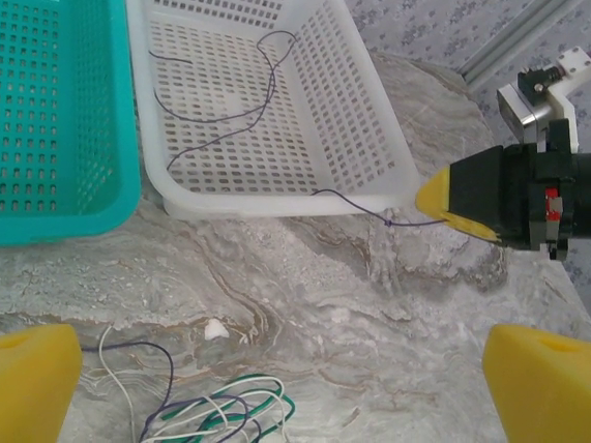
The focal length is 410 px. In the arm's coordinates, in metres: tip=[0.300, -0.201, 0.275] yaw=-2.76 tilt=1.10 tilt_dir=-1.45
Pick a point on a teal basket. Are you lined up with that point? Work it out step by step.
Teal basket: at (38, 164)
Spot straight below the gripper: (119, 426)
Offset right in the image ~ -0.108 m
Offset up in the image ~ 0.190 m
Image right, in the arm's axes = (cos(yaw), sin(yaw)) = (cos(-2.76), sin(-2.76)) = (-0.928, -0.372)
Image up, in the arm's axes = (-sin(yaw), cos(yaw)) = (0.372, -0.928)
Move = offset right * image right + offset up * image up = -0.108 * (-0.928, -0.372) + 0.190 * (0.372, -0.928) = (0.171, -0.136) m
Goal = tip + move = (0.300, -0.201) + (0.171, -0.136) = (0.471, -0.337) m
Length of the move = sqrt(0.171**2 + (-0.136)**2) = 0.218 m
Lined up (within 0.02 m)? 0.218 >= 0.02, so no
